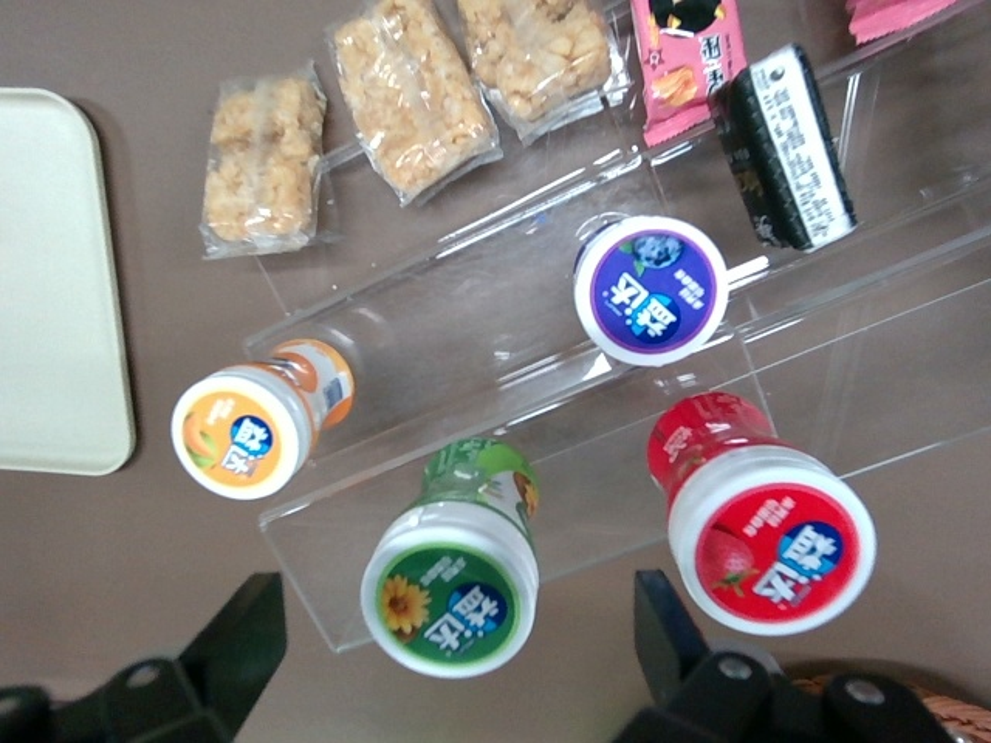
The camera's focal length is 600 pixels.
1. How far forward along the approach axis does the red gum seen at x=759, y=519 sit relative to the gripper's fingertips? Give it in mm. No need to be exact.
15 mm.
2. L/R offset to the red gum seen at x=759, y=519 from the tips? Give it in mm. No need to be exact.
82 mm right.
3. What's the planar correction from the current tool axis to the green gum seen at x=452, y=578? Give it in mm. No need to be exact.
6 mm left / 13 mm down.
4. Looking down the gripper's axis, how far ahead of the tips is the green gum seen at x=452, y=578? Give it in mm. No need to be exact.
26 mm.
